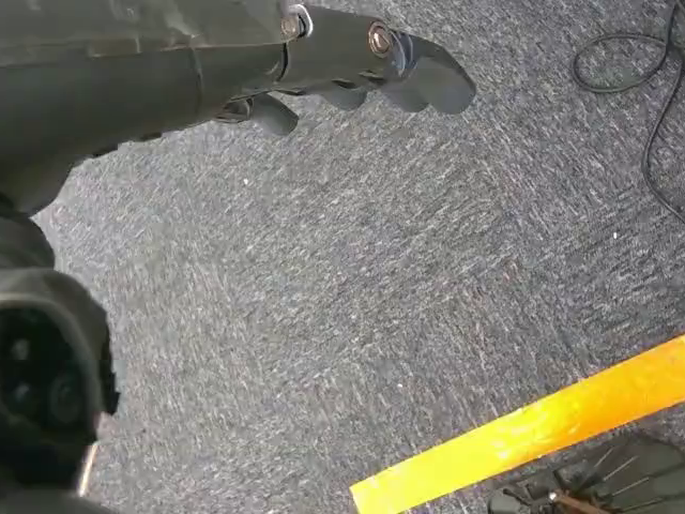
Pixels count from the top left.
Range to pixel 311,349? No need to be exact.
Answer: approximately 26 inches
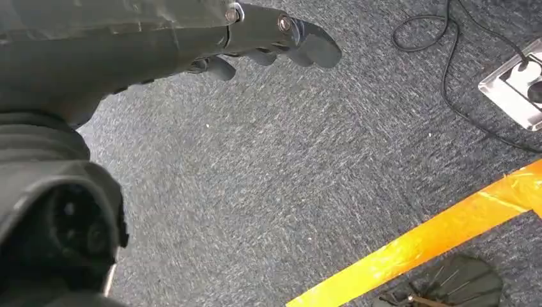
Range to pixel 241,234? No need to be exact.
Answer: approximately 27 inches
